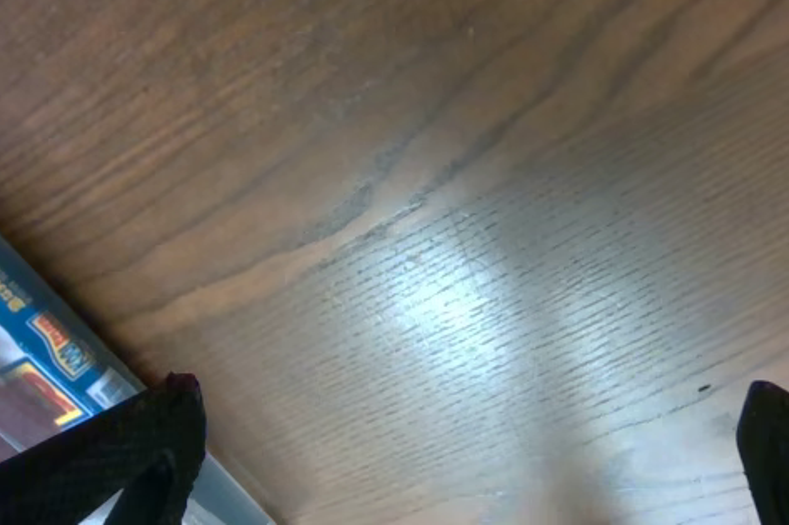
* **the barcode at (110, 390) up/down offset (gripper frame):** 11 centimeters down
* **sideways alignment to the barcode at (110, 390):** 17 centimeters left
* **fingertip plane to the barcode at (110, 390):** 13 centimeters
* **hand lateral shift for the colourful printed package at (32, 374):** 20 centimeters left
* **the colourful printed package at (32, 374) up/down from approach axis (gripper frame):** 9 centimeters down
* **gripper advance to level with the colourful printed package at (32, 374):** 12 centimeters
